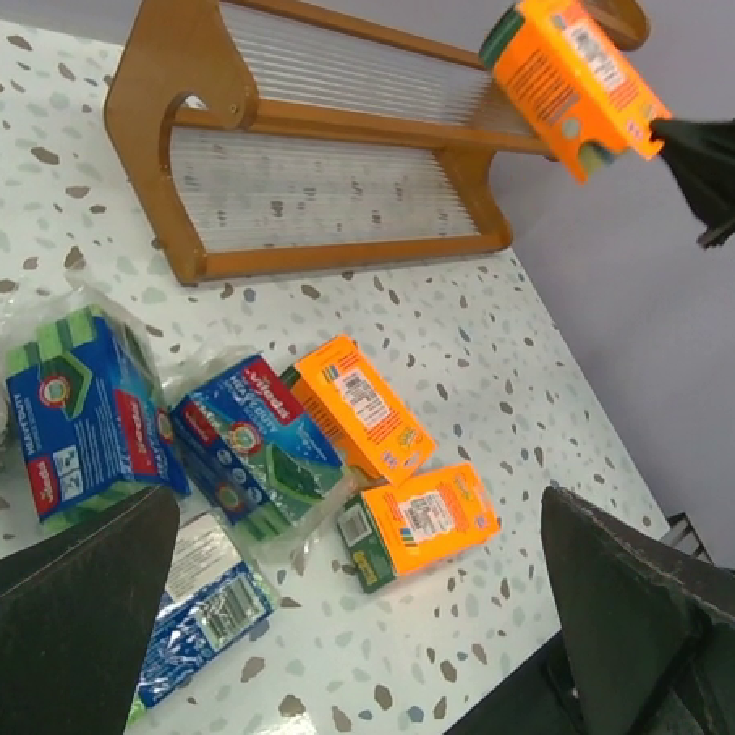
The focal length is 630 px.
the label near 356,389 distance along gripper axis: 11.0 inches
